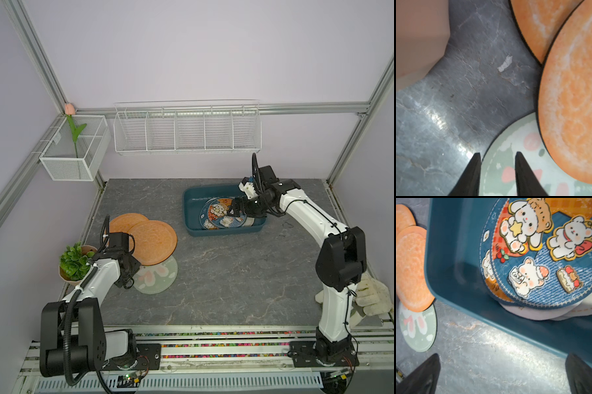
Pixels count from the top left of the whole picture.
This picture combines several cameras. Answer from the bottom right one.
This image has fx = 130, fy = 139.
does the blue bear-print coaster near (549, 239) fall within 35 cm of gripper tips
(Y/N) Y
